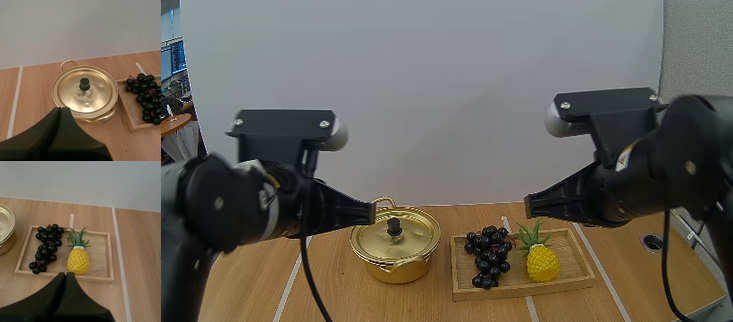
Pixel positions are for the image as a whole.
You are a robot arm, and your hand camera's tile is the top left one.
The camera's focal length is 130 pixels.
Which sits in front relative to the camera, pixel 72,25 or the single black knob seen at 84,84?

The single black knob seen at 84,84.

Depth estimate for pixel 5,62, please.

About 48.6 cm.

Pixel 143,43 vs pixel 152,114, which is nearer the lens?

Pixel 152,114.

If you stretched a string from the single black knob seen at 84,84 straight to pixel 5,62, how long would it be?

About 34.9 cm.

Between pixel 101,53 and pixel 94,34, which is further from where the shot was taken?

Pixel 101,53.

